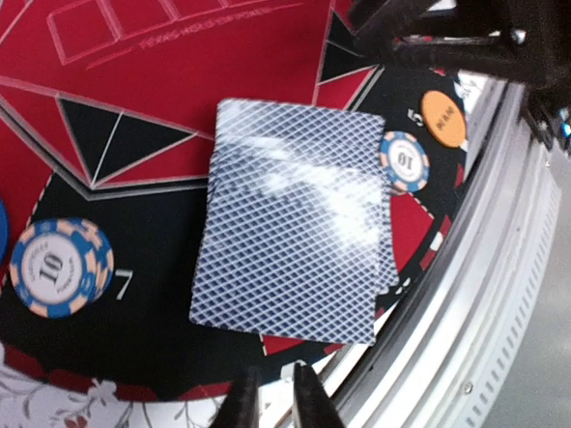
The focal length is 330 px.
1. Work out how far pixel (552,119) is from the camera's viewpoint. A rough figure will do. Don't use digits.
Thirty-two centimetres.
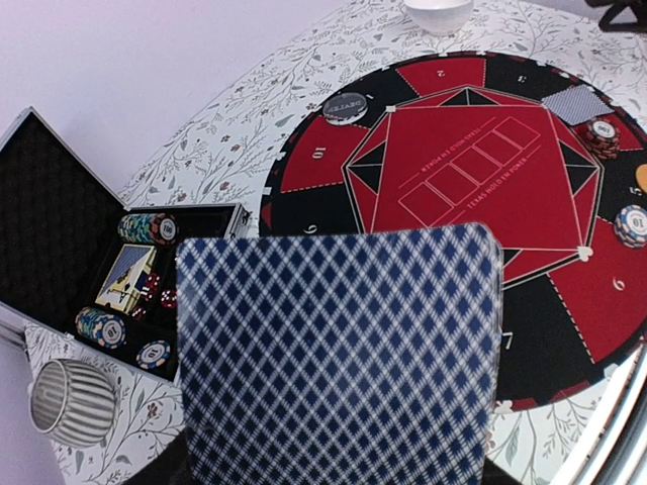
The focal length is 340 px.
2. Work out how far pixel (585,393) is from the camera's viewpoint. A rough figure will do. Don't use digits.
Nineteen centimetres.
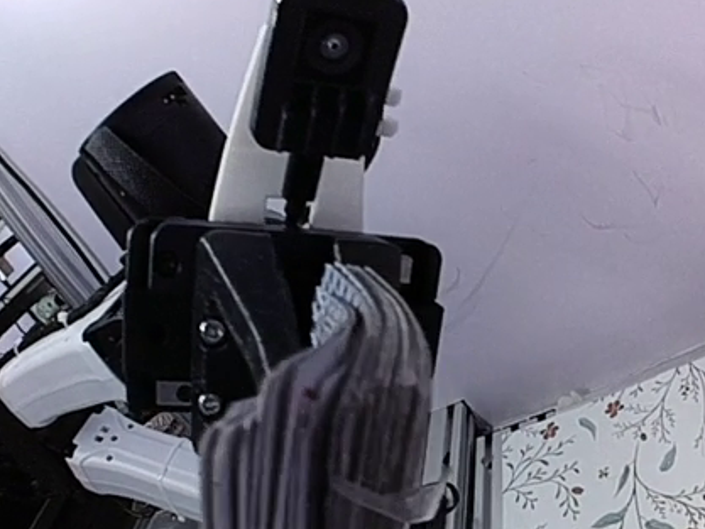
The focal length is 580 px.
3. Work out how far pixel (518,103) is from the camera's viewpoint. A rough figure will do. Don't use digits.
Forty-four centimetres.
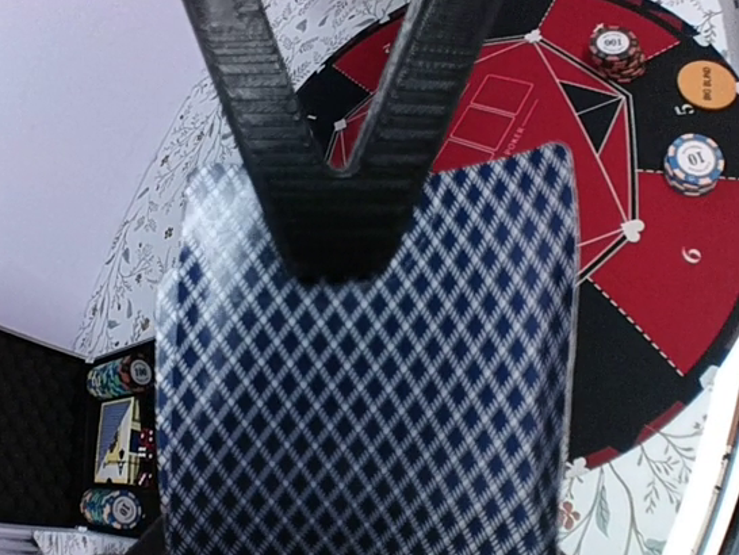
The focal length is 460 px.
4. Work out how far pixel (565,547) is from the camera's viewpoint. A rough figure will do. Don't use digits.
Twenty-two centimetres.
